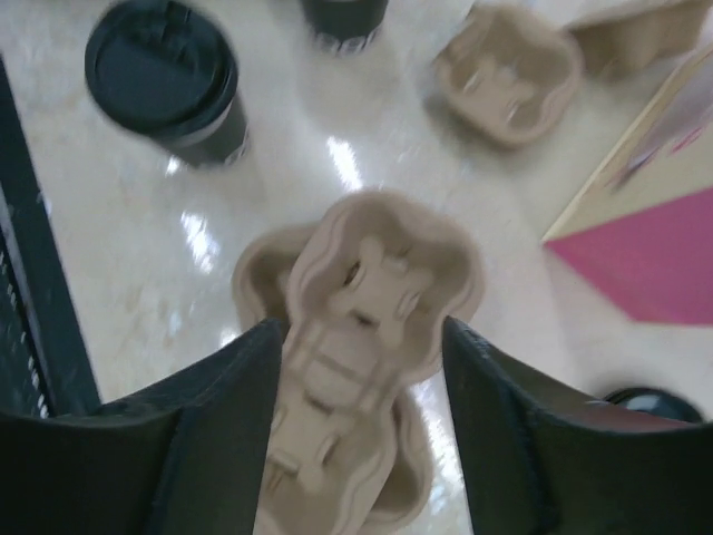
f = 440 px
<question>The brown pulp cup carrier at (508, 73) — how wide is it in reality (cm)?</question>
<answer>10.2 centimeters</answer>
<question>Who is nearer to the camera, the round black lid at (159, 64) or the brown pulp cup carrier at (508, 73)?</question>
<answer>the round black lid</answer>
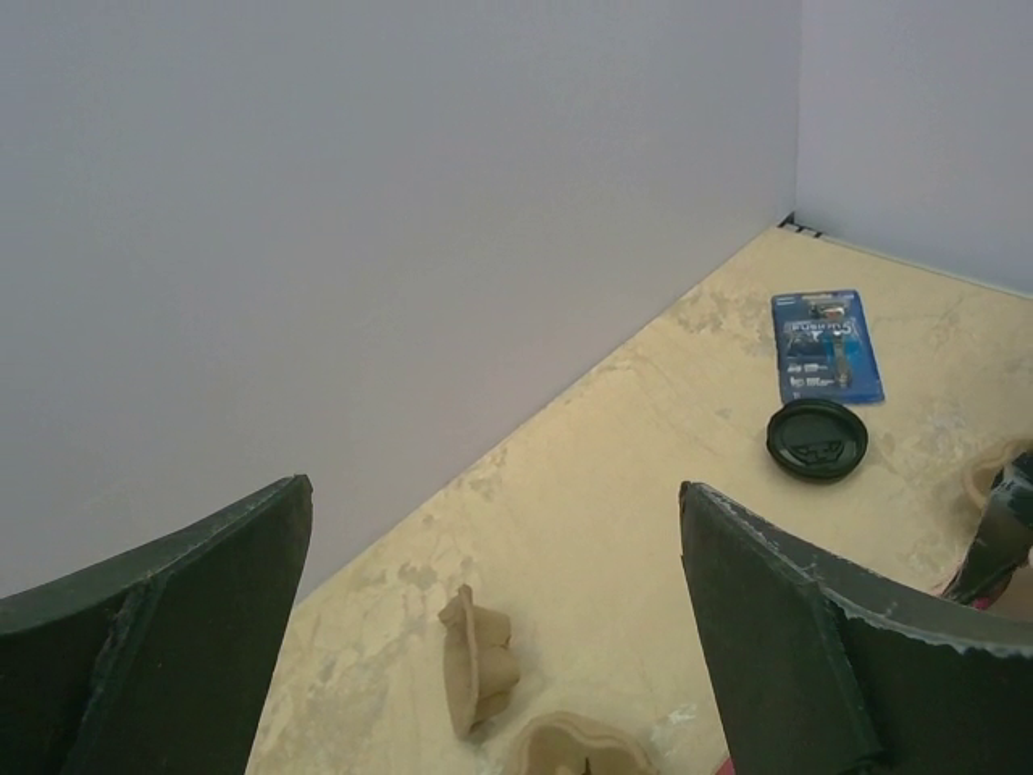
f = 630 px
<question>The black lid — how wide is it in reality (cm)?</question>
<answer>9.3 centimeters</answer>
